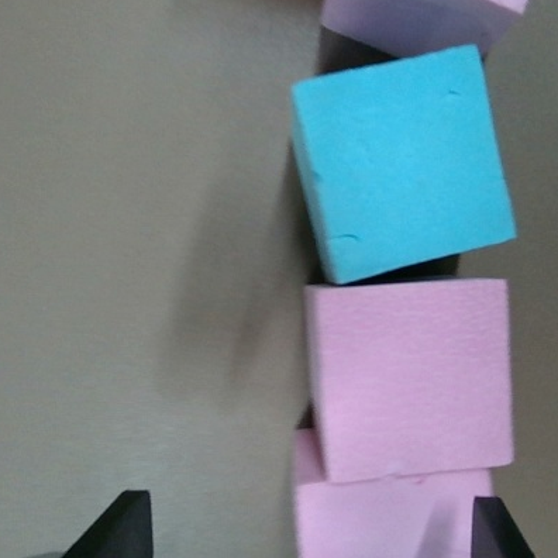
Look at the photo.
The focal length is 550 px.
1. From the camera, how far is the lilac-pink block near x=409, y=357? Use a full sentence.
The distance between the lens and the lilac-pink block near x=409, y=357 is 16.7 cm.
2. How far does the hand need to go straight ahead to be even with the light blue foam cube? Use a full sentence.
The light blue foam cube lies ahead of the gripper tips, along the gripper axis, by 1.2 cm.
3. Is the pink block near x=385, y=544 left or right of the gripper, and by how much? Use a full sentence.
In the left-right direction, the pink block near x=385, y=544 is displaced from the claw by 2.3 cm right.
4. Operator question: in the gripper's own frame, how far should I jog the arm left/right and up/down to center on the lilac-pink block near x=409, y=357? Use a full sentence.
To center the lilac-pink block near x=409, y=357 on the tool axis, the gripper moves 2.9 cm right and 5.0 cm up.
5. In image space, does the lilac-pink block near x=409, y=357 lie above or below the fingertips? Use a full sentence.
In the camera image, the lilac-pink block near x=409, y=357 is above the fingertips.
